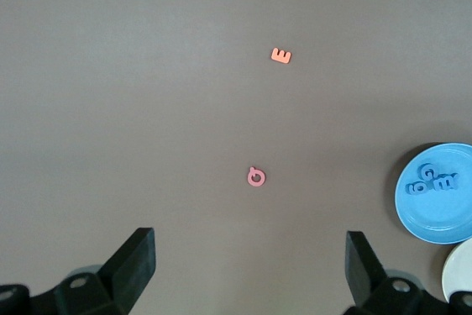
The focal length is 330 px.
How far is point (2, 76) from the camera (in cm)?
60.0
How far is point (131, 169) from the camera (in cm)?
62.7
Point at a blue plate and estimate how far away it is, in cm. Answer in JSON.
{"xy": [448, 189], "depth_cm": 61.3}
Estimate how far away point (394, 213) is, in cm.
63.4
